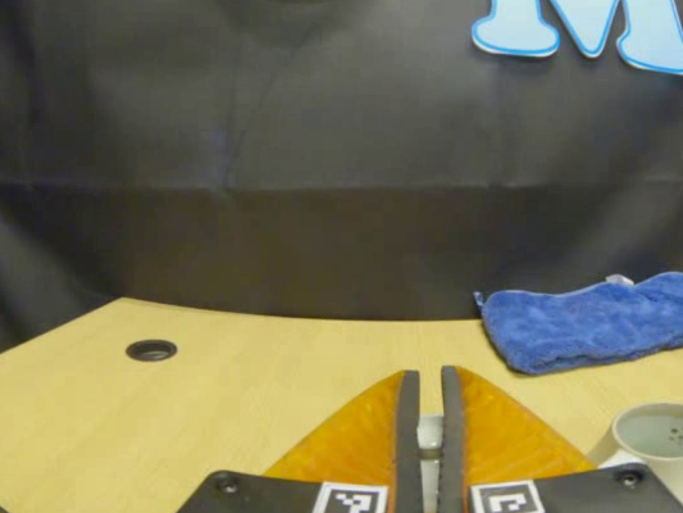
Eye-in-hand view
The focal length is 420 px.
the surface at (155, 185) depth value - 48.7 cm.
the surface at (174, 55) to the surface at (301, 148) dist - 22.8 cm.
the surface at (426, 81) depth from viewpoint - 43.5 cm.
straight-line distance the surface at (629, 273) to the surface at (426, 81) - 41.3 cm.
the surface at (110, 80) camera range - 45.2 cm.
